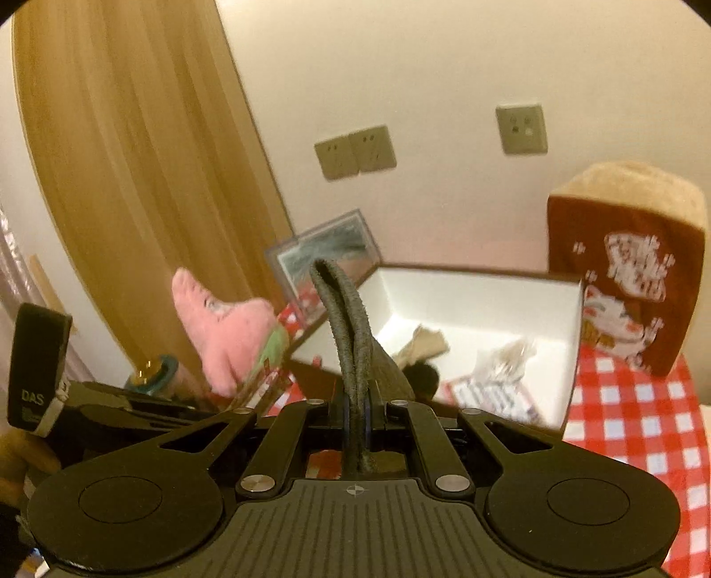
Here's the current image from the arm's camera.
Camera-to-point [525, 373] range?
Answer: around 416 mm
From where this photo was taken, how far away is point [427, 312]?
Answer: around 569 mm
Is the distance from the camera to point [288, 161] smaller than the distance from the camera to point [268, 362]?
Answer: nope
If you stretched a string from point [288, 161] straight to point [301, 158], how long would it be?
Answer: around 37 mm
Depth of point [301, 158] from the viewer?
Answer: around 693 mm
Based on this photo, what's the distance between point [551, 397] and point [427, 312]?
Answer: around 263 mm
quick q: point [491, 378] under 600 mm from the cam?
Answer: yep
Estimate how far point [268, 362] lies from point [525, 373] in the physical scene.
Answer: around 392 mm
